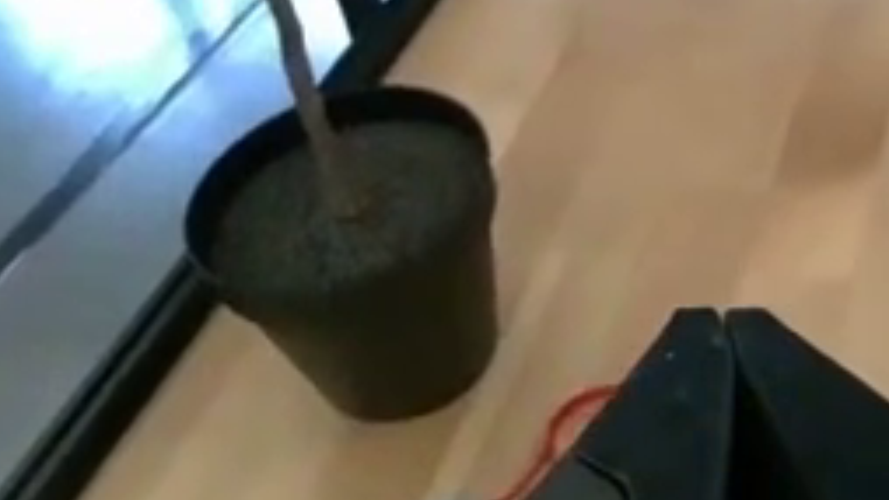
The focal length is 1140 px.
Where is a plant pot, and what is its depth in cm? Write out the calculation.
Position in the image: (369, 291)
Edges: (190, 255), (491, 255)
Apparent size = 491 - 190 = 301 px
Real size: about 11.3 cm
Distance from the camera = focal length * real size / apparent size = 1140 * 11.3 / 301 = 42.8 cm
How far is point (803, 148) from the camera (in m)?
0.552
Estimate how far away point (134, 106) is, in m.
2.274
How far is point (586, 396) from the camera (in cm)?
46.0
